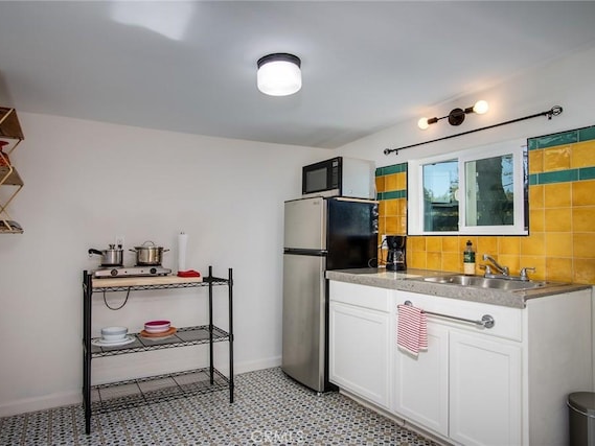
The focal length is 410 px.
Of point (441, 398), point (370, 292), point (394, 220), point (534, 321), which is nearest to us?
point (534, 321)

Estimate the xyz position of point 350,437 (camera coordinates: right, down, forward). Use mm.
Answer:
(324, 1305, 2470)

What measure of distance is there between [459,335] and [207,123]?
2.39 meters

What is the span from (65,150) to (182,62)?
4.90ft

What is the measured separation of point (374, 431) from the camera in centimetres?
253

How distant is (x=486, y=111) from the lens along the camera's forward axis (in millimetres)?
2664

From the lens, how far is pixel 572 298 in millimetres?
2050

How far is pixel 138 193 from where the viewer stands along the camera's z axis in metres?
3.31

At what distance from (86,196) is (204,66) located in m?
1.58

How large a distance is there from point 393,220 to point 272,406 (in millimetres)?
1744

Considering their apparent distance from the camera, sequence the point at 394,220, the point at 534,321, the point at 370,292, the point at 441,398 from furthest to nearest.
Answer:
1. the point at 394,220
2. the point at 370,292
3. the point at 441,398
4. the point at 534,321

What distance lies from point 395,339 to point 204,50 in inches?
79.3

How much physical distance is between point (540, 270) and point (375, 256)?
133cm

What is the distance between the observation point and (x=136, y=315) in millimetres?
3254

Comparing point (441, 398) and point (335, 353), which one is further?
point (335, 353)

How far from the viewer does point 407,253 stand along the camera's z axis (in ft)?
10.8

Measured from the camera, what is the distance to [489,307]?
6.60ft

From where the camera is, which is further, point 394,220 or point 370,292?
point 394,220

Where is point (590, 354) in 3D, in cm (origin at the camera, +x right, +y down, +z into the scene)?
(152, 68, 212)

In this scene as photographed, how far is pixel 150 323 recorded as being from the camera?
10.2 feet

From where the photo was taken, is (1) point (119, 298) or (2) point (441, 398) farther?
(1) point (119, 298)

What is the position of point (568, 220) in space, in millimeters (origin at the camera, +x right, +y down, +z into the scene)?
(1482, -11, 2233)

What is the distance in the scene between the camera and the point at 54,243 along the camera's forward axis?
3.00m
